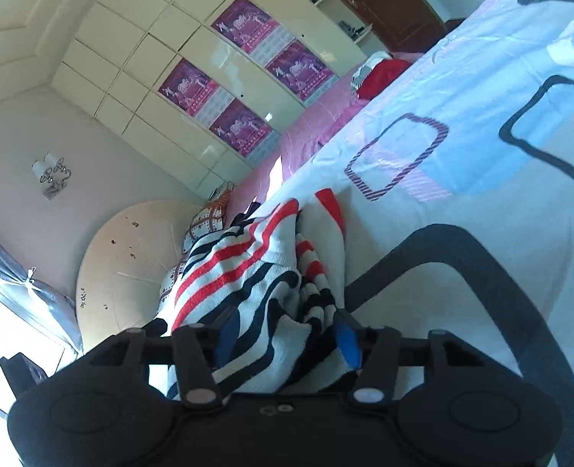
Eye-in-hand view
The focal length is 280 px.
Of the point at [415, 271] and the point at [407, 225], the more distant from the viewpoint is the point at [407, 225].
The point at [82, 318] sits 1127 mm from the camera.
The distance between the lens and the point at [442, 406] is 47 mm.
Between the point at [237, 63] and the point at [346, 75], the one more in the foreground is the point at [346, 75].
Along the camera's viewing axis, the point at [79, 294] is 1191 mm out.
